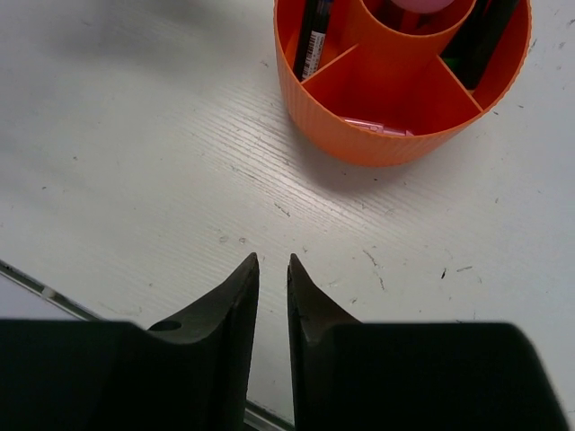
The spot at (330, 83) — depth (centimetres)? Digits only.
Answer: 21.8
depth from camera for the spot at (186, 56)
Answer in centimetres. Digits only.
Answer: 29.9
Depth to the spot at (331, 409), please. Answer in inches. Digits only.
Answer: 1.3
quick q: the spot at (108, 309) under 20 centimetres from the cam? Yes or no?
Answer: no
